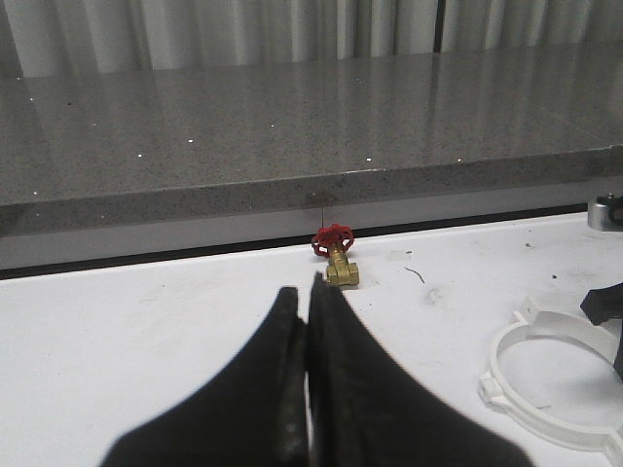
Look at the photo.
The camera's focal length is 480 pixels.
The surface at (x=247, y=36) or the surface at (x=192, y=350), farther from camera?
the surface at (x=247, y=36)

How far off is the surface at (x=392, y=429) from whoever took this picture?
2.5 inches

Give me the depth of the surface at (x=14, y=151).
26.2 inches

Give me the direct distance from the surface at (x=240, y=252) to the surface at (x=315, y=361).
20.0 inches

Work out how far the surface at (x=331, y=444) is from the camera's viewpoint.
3.0 inches

